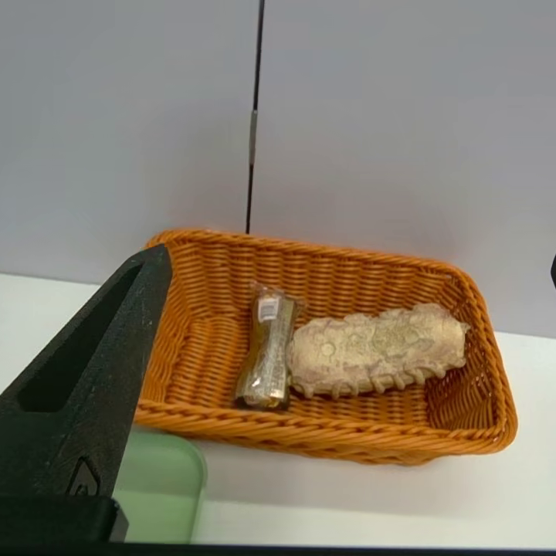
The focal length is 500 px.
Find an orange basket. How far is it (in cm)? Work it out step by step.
Position in the image: (205, 330)
Endpoints: (316, 456), (344, 249)
Size in pixels = √((344 - 316)² + (456 - 249)²) = 209 px
True size ≈ 18.0 cm
Distance = focal length × true size / size in pixels = 500 × 18.0 / 209 = 43.1 cm
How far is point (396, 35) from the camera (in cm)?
34.3
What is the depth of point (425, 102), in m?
0.374
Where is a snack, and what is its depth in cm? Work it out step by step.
Position in the image: (359, 354)
Endpoints: (290, 363), (464, 339)
Size in pixels = √((464 - 290)² + (363 - 339)²) = 176 px
True size ≈ 14.2 cm
Distance = focal length × true size / size in pixels = 500 × 14.2 / 176 = 40.3 cm
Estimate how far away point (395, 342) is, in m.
0.410
